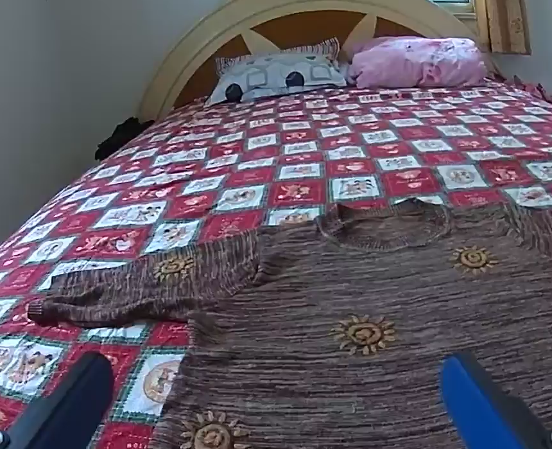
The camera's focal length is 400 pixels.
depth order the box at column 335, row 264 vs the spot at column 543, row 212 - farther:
not visible
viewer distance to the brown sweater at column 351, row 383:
0.282 meters
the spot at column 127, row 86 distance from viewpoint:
1.925 meters
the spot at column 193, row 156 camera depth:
0.983 meters
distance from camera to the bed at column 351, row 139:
0.877 meters
